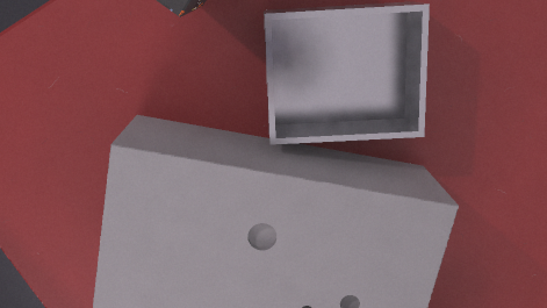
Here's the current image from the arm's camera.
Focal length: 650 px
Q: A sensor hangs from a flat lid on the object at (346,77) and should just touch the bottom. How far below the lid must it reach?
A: Roughly 3.5 cm.
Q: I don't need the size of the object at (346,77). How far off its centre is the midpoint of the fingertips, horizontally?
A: Roughly 8.0 cm.
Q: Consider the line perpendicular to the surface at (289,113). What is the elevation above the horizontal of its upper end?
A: Roughly 90 deg.
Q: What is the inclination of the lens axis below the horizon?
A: Roughly 75 deg.
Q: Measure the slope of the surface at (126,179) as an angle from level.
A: Roughly 0 deg.
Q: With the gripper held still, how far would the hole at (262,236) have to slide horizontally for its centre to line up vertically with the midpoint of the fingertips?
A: Roughly 3.6 cm.
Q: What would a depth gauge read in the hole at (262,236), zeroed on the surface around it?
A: Roughly 0.4 cm.
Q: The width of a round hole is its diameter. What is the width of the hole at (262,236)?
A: Roughly 1.5 cm.
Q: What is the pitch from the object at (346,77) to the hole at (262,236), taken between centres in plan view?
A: Roughly 8.8 cm.
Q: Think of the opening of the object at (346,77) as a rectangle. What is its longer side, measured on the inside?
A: Roughly 7.7 cm.
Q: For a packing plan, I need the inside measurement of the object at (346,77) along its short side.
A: Roughly 6.2 cm.
